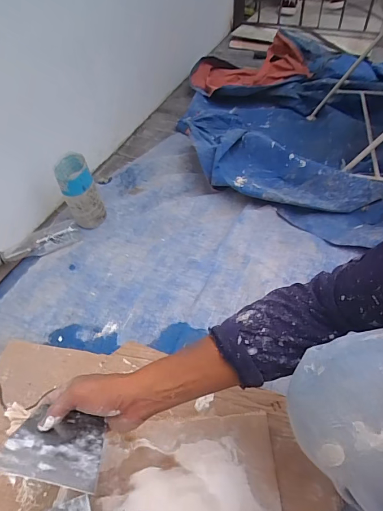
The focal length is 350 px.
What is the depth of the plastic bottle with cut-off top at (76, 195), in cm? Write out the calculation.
Opposite edges: (64, 155), (95, 228)
Physical size ≈ 18.9 cm
Apparent size = sqrt((95 - 64)^2 + (228 - 155)^2) = 79 px
Depth = focal length * physical size / apparent size = 350 * 18.9 / 79 = 83.7 cm
